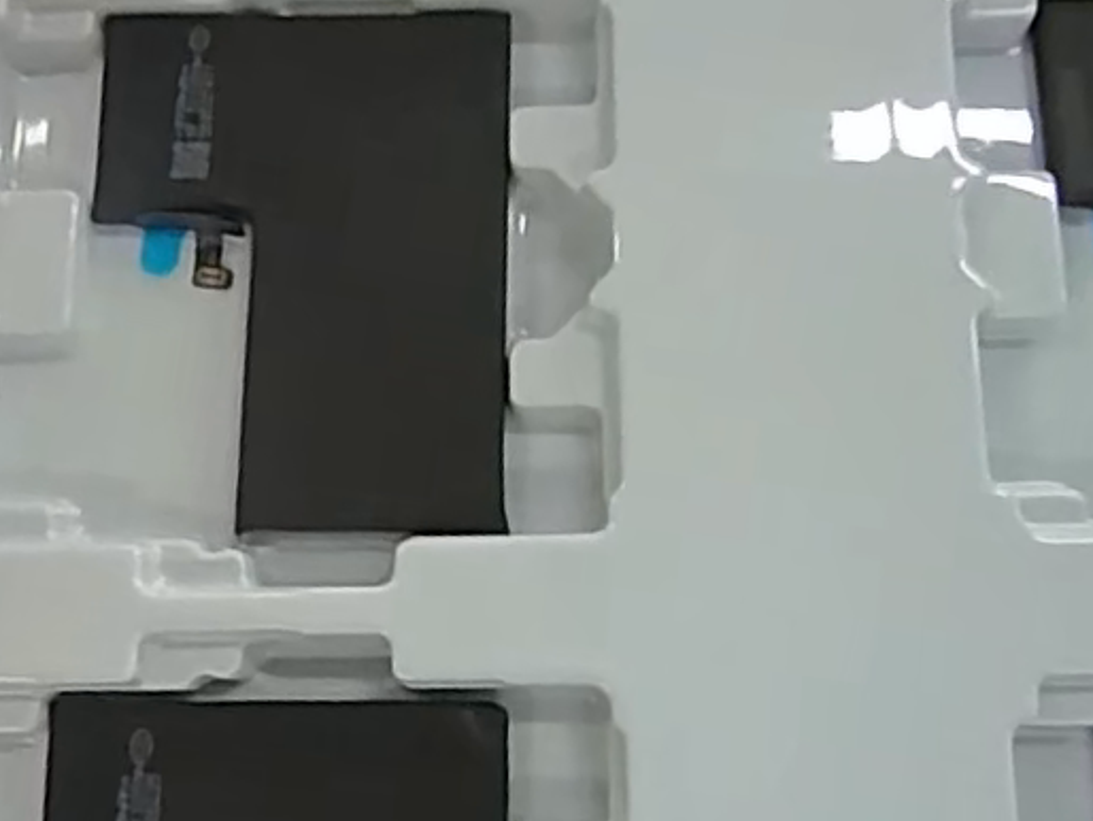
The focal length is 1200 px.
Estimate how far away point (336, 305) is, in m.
0.17
